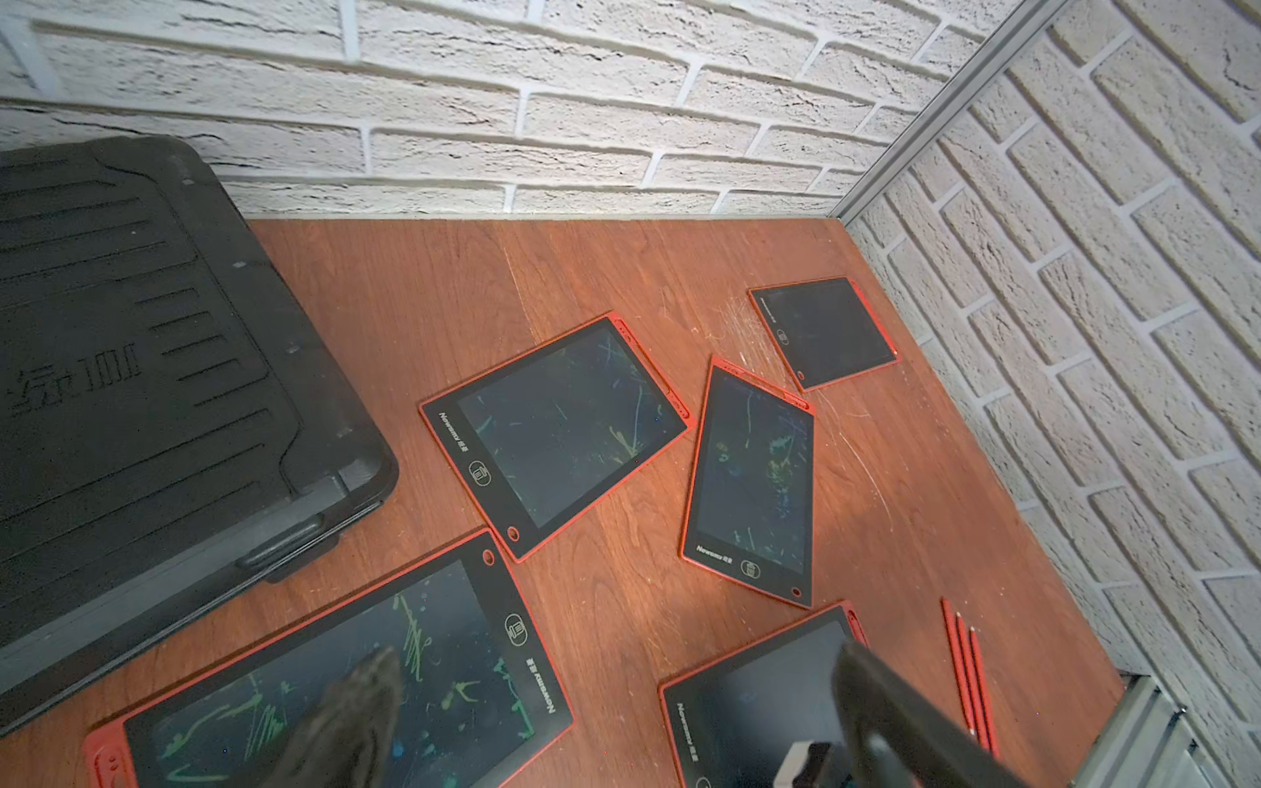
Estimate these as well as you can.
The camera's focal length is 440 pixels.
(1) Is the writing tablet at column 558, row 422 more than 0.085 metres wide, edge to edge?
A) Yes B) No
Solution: A)
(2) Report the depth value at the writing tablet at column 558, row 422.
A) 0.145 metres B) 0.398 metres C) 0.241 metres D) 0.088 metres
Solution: B)
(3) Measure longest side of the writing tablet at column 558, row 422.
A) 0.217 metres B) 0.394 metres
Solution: A)
